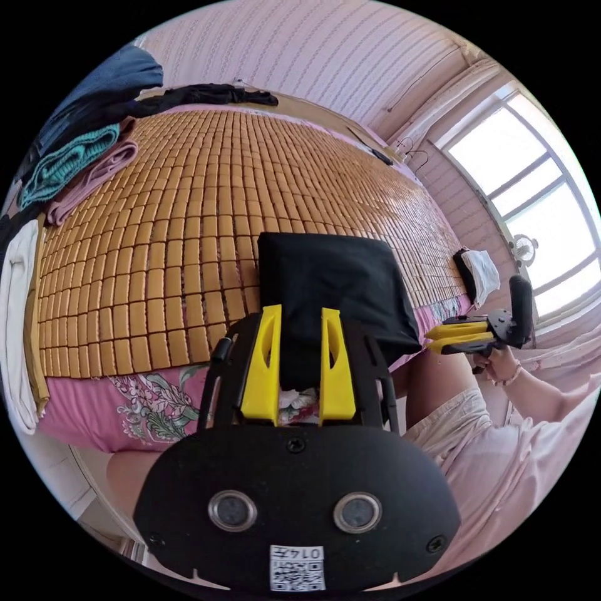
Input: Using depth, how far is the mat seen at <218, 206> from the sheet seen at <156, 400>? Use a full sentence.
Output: The direct distance between the mat seen at <218, 206> and the sheet seen at <156, 400> works out to 28.6 centimeters.
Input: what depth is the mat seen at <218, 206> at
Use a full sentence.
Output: In camera coordinates, the mat seen at <218, 206> has a depth of 23.9 centimeters.
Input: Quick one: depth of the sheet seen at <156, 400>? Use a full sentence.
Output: The camera is separated from the sheet seen at <156, 400> by 13.9 centimeters.
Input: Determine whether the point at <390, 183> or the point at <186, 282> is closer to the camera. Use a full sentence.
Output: Weighing the point at <390, 183> against the point at <186, 282> for camera distance, the nearer is the point at <186, 282>.
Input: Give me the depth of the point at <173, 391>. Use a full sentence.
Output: From the viewpoint of this photo, the point at <173, 391> is 15.3 centimeters away.
